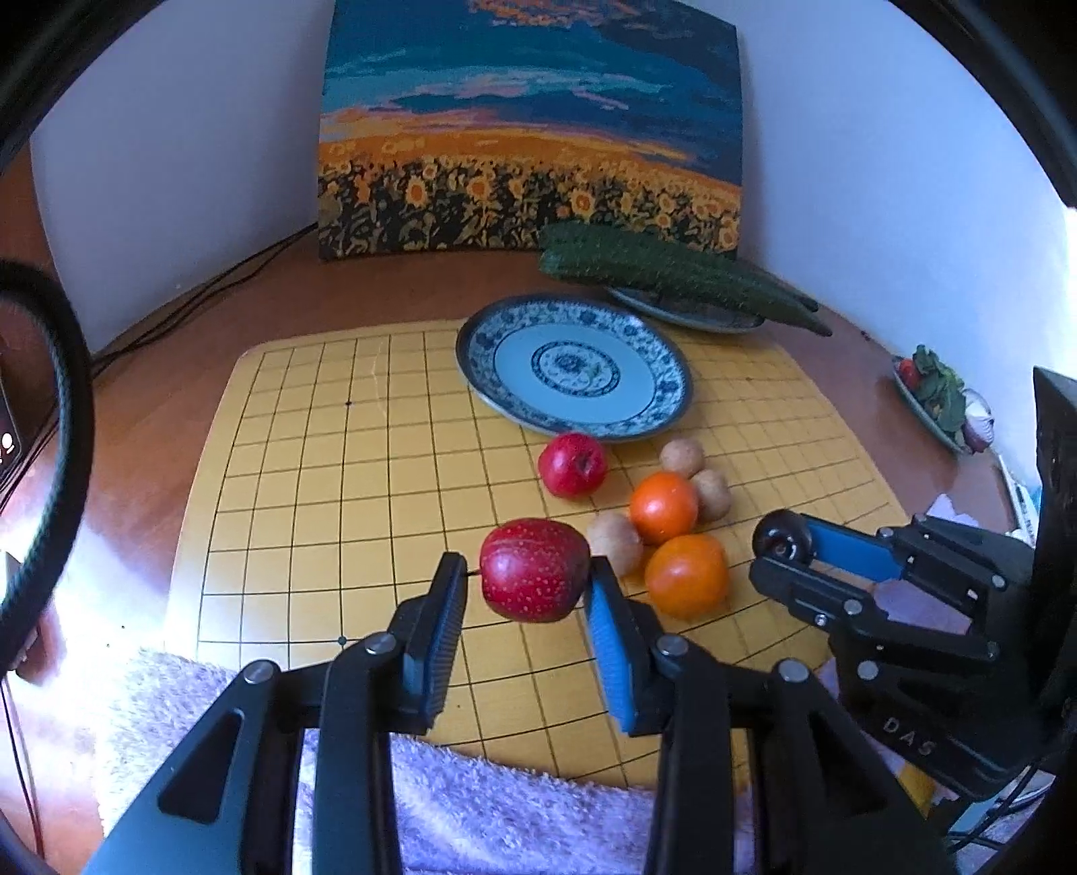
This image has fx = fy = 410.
On screen, is the yellow grid board at column 353, row 457 positioned down or up compared with the sunflower painting?
down
For the red round fruit at column 532, row 563, the stationary target, which direction must the yellow grid board at column 353, row 457 be moved horizontally in the image?
right
Can you confirm whether the red round fruit at column 532, row 563 is wider than 2 inches?
no
Hey, the place where the sunflower painting at column 476, row 122 is: how would the red round fruit at column 532, row 563 have to move to get there, in the camera's left/right, up/down and forward/back? [inches]
1.9 left, then 14.3 up, then 8.3 forward
Would carrying the red round fruit at column 532, row 563 to the yellow grid board at column 353, row 457 move it farther from the camera or closer to the camera?
farther
